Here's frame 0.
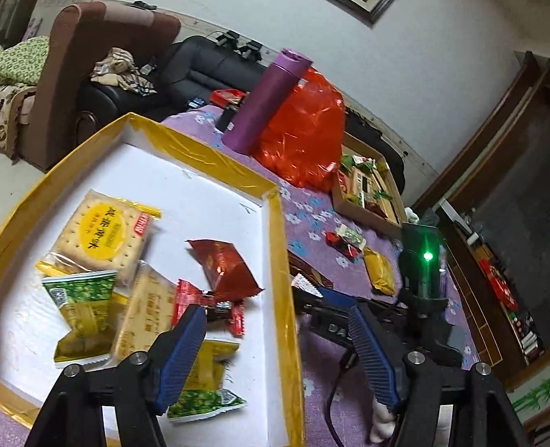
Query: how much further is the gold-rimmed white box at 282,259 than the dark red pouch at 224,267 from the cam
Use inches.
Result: 1.9 inches
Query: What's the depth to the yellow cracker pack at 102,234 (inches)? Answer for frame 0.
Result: 6.3 inches
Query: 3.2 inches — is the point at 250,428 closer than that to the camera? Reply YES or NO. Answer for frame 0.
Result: NO
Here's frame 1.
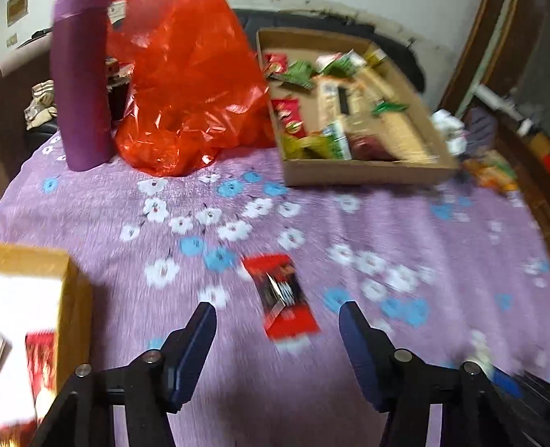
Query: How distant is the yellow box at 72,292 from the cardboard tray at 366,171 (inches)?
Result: 9.8 inches
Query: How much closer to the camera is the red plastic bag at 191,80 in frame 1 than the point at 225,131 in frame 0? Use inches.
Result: 9.8 inches
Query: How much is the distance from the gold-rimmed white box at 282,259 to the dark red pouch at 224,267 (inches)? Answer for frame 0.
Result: 2.7 inches
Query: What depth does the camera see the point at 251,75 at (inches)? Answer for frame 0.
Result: 52.8 inches
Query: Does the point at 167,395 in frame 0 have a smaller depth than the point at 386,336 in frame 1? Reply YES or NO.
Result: YES
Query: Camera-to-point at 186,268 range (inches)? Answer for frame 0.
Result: 8.4 inches
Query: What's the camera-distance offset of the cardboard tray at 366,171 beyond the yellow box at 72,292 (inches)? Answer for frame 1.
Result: 4.1 inches
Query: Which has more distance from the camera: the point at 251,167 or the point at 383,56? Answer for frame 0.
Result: The point at 383,56
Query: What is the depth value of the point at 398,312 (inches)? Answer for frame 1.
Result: 6.8 inches
